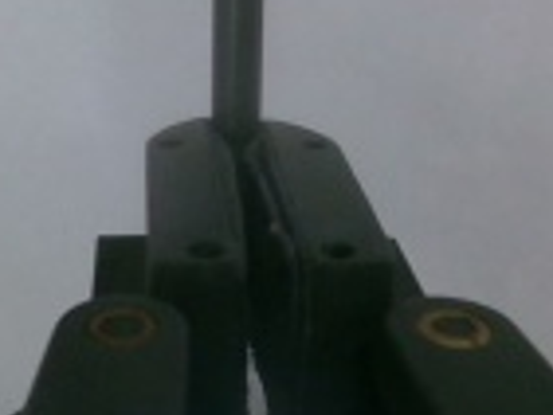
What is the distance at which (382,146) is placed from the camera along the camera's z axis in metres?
0.15

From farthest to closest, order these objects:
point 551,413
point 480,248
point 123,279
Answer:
point 480,248 > point 123,279 > point 551,413

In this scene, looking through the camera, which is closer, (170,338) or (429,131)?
(170,338)

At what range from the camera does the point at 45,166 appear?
15.5 cm

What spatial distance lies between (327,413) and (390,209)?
0.08 m

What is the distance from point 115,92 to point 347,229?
0.09 metres

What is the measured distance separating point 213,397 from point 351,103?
87mm

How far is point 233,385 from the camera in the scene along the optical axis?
7.9 centimetres

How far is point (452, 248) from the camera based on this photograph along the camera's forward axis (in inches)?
5.98

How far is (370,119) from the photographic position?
154 mm

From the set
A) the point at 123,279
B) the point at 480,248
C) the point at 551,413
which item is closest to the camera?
the point at 551,413

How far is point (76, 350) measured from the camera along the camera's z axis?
2.68 inches

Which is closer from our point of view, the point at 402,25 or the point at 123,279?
the point at 123,279

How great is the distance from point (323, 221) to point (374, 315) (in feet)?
0.04

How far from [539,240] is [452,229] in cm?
1.4

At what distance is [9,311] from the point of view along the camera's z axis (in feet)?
0.50

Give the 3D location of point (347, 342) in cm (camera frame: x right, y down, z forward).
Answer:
(0.6, 1.2, 7.9)

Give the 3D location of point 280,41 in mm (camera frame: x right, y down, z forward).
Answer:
(0, -31, 156)

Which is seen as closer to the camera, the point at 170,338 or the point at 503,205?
the point at 170,338

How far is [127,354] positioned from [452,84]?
0.338 feet

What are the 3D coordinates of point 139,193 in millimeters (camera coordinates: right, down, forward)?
(-25, -3, 154)

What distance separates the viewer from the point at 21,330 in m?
0.15

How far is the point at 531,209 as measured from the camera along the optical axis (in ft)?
0.50
